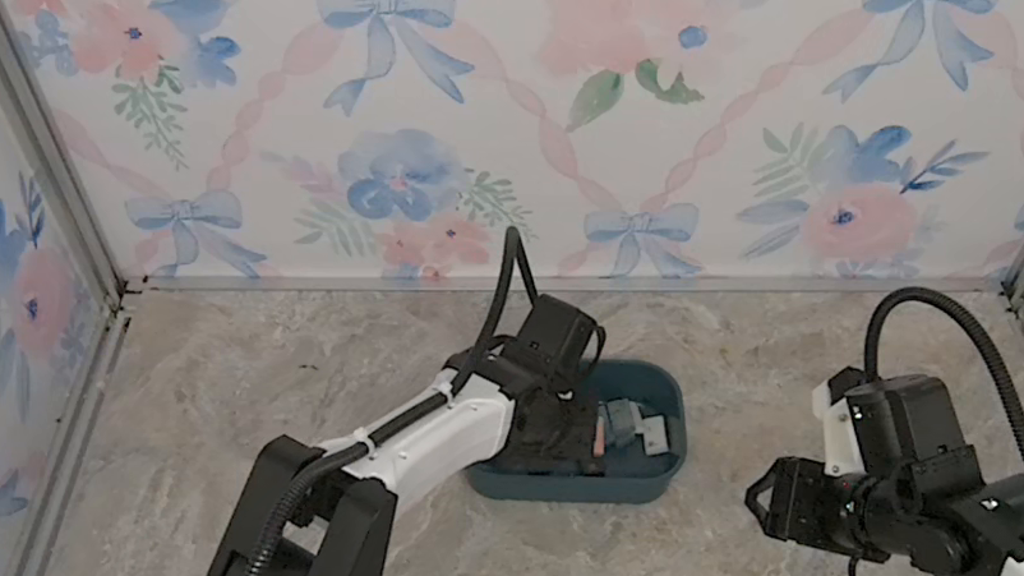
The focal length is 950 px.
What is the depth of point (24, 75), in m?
1.003
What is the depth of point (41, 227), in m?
1.112
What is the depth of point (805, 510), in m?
0.740
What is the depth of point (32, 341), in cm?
108.4
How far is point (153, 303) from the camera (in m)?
1.222
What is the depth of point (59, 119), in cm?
106.3
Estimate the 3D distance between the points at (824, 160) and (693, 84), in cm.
19.5
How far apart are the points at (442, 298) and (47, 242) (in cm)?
47.0
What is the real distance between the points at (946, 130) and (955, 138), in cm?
1.7
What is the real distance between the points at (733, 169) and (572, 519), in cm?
45.8
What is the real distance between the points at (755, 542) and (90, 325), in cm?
86.6
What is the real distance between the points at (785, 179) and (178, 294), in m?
0.773
